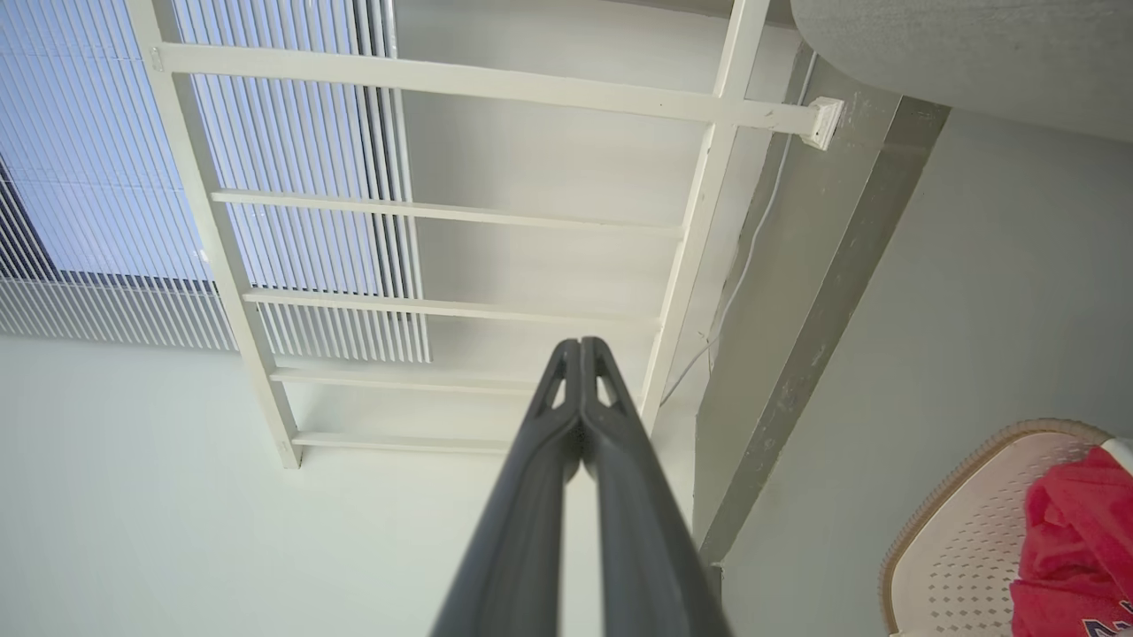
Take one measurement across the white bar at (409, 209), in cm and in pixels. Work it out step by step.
Physical size ~ 82.7 cm
Edges: (212, 194), (684, 231)
Size in pixels = sqrt((684 - 212)**2 + (231 - 194)**2) = 473 px
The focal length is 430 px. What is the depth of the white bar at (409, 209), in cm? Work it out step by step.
Distance = focal length * physical size / size in pixels = 430 * 82.7 / 473 = 75.2 cm
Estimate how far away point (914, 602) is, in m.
0.402
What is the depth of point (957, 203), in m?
0.515
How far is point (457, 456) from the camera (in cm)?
112.1
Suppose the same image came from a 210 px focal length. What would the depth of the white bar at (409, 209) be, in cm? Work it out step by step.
Distance = focal length * physical size / size in pixels = 210 * 82.7 / 473 = 36.7 cm
